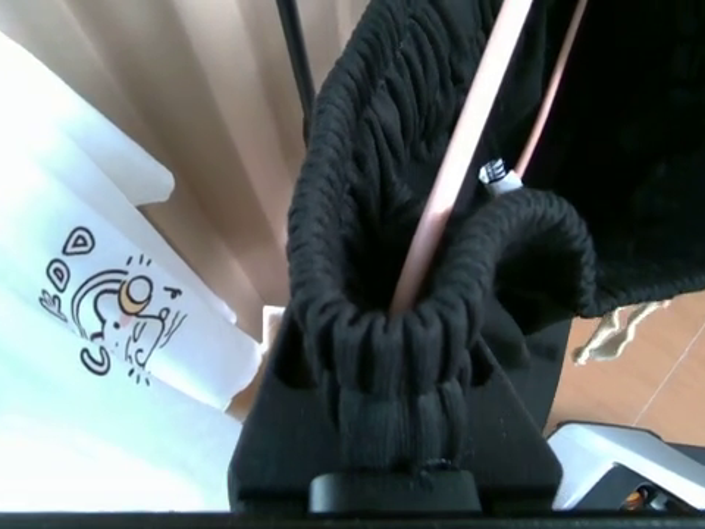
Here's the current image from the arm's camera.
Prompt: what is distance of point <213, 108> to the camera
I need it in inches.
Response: 26.9 in or so.

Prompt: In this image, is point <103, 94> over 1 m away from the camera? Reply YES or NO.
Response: NO

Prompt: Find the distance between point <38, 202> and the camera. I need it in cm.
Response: It's 41.9 cm away.

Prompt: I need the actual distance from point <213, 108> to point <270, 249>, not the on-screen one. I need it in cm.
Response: Close to 39.8 cm.

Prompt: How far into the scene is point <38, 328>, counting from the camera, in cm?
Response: Approximately 37.8 cm.

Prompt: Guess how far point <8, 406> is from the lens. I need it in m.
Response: 0.327 m, roughly.

